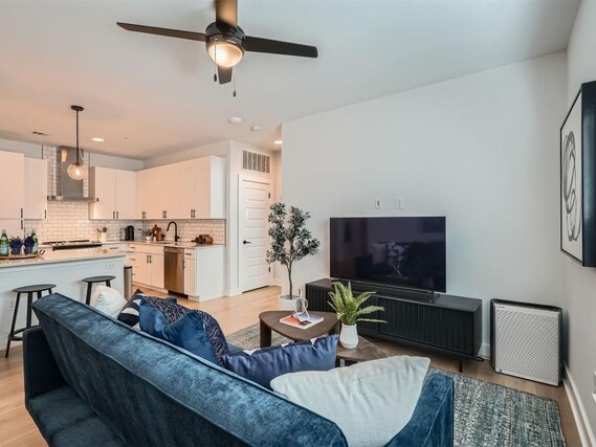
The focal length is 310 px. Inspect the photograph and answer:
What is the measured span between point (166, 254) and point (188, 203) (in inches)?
39.4

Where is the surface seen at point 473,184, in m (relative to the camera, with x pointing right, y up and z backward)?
(1.70, 0.38, -3.11)

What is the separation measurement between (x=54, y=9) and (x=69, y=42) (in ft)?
1.31

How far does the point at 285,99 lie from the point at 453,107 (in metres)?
1.80

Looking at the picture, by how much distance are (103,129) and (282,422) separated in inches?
209

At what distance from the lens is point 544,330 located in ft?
8.43

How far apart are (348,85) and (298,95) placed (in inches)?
23.0

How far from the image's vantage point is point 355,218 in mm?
3581

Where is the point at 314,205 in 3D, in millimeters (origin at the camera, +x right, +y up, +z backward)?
(219, 242, -4217)

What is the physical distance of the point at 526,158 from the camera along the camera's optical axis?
9.40 feet

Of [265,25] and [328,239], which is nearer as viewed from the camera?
[265,25]

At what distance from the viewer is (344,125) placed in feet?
13.0

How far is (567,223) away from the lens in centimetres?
229

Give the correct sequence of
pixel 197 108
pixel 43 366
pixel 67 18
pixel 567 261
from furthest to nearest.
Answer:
pixel 197 108 → pixel 567 261 → pixel 67 18 → pixel 43 366

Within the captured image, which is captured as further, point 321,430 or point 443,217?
point 443,217

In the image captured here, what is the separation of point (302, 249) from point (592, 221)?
2.73 metres

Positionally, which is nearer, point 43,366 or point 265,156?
point 43,366

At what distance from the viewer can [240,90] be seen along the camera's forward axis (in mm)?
3381

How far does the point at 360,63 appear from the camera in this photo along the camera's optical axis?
287 cm

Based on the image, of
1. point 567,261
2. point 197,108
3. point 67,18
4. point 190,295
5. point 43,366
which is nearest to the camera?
point 43,366

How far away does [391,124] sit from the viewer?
360cm

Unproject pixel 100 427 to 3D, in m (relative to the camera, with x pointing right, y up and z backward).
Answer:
(-0.81, -0.83, -1.24)

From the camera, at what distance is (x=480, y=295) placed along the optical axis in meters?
3.07
